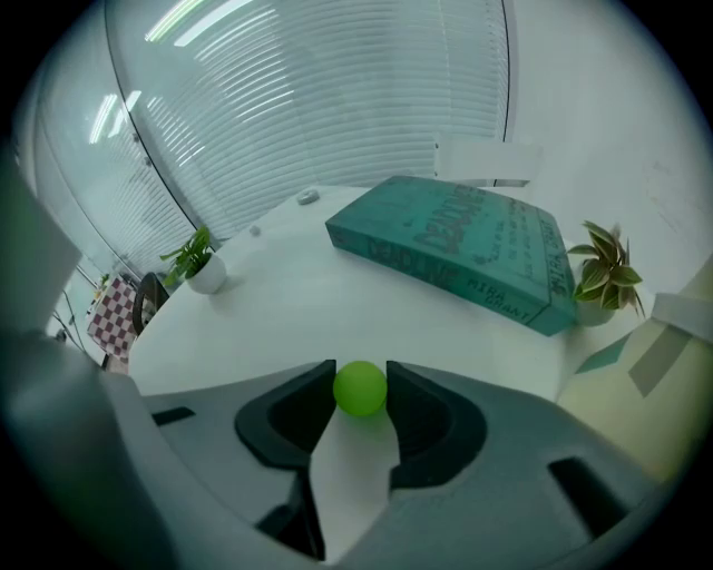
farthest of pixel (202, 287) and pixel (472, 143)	Pixel (472, 143)
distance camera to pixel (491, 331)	4.5 inches
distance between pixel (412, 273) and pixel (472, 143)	15.4 inches
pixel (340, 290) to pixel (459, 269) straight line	4.4 inches
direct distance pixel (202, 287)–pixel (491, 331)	13.4 inches
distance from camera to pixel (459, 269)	4.8 inches
